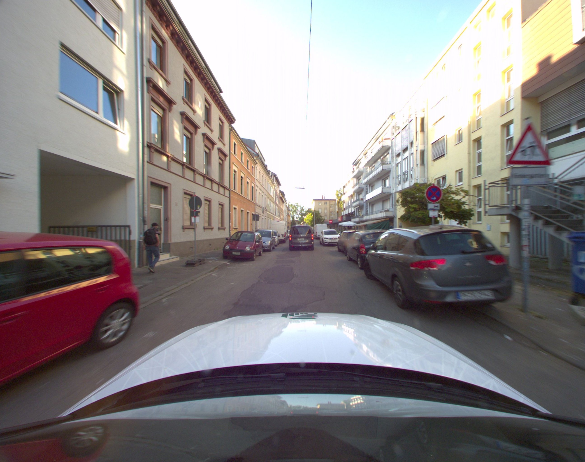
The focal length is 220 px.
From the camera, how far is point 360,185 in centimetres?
3679

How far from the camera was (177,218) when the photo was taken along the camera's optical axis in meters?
10.8

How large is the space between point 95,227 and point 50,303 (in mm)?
7650

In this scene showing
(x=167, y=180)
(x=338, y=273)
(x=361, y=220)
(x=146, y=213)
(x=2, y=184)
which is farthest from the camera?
(x=361, y=220)

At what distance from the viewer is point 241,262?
1087 cm

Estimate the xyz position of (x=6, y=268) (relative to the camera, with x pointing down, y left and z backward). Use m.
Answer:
(0.38, 2.85, -2.15)

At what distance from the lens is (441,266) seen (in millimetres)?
3647

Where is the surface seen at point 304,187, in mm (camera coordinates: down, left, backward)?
(-5621, -1018, -29528)

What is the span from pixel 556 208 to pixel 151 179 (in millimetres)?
14839

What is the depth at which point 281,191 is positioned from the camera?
75.4m

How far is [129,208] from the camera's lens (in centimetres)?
807

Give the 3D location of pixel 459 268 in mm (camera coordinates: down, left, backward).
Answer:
(620, -2666, -3575)

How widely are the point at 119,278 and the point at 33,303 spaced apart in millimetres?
944

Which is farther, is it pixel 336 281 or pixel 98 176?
pixel 98 176

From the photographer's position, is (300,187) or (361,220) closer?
(300,187)

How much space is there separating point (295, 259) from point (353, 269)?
137 inches

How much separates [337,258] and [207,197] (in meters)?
9.21

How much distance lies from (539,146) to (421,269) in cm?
292

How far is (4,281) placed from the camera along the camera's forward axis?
2162mm

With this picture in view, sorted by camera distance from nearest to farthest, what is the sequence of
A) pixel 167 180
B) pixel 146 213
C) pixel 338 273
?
pixel 338 273 → pixel 146 213 → pixel 167 180

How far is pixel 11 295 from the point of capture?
202 centimetres

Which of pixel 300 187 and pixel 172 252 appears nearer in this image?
pixel 172 252

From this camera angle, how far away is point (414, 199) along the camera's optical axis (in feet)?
37.9
